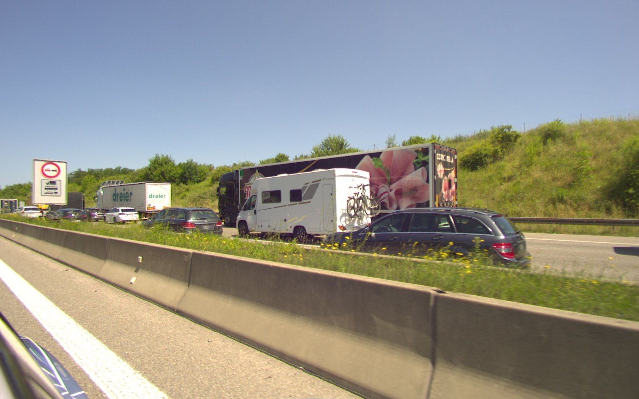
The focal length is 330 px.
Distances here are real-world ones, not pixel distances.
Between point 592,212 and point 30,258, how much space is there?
24.7m

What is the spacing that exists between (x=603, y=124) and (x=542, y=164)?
6.93 m

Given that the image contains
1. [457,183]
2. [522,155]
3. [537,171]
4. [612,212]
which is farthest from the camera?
[522,155]

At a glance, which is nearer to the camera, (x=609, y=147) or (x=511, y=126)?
(x=609, y=147)

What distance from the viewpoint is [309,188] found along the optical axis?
13031 mm

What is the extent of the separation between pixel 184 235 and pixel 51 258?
4.77 metres

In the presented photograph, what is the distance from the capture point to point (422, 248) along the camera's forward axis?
6.45 meters

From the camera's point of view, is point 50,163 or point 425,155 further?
point 50,163

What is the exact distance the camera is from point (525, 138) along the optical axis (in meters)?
28.7

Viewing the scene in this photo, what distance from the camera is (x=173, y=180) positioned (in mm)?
62451

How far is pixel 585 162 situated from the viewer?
20196mm

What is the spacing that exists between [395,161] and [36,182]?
1616 centimetres

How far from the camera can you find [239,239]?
599 inches

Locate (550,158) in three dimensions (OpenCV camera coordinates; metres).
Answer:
(17.44, -2.88, 24.58)

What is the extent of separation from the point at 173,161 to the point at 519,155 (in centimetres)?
6370

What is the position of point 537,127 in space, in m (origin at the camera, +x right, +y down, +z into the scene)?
(19.65, -6.06, 29.19)

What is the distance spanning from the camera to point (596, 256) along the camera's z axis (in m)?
3.17

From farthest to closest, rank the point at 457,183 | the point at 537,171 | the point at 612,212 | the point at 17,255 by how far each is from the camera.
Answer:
the point at 537,171 → the point at 612,212 → the point at 457,183 → the point at 17,255

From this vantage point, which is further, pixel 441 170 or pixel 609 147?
pixel 609 147

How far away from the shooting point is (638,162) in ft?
57.9

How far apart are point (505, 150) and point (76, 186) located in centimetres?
2987

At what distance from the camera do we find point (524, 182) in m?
23.3

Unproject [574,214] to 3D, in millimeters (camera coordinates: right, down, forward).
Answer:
(14454, 851, 18432)
